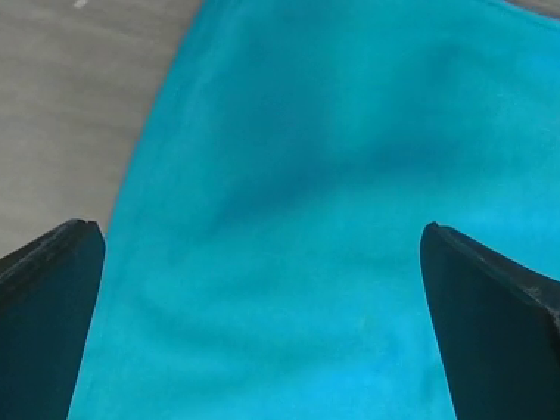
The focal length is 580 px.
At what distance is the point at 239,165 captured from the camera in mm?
214

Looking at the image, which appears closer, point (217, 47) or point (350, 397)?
point (217, 47)

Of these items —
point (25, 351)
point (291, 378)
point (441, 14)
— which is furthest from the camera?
point (291, 378)

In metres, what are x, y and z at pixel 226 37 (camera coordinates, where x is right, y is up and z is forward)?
(-0.020, 0.063, 0.207)

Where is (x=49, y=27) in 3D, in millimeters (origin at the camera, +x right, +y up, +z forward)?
(-86, 68, 209)

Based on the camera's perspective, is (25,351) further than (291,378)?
No

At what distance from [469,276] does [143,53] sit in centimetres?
14.8

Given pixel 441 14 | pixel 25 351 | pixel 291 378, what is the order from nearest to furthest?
pixel 25 351
pixel 441 14
pixel 291 378

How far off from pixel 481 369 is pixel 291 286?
0.377ft

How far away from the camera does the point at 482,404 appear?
0.362 feet

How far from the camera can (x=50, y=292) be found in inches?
4.48

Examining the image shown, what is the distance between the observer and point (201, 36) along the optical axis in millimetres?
208

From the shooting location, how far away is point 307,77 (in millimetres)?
210

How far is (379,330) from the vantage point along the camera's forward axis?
0.734ft

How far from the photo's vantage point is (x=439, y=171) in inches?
8.50

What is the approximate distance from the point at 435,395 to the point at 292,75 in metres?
0.14

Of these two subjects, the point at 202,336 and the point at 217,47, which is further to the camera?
the point at 202,336

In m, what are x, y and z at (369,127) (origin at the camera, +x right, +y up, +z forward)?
(0.033, 0.031, 0.213)

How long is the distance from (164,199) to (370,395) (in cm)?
11.0

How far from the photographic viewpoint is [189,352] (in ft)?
0.75

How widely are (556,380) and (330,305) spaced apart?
0.14 m

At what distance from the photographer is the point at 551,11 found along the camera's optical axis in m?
0.21

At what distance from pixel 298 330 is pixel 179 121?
91mm
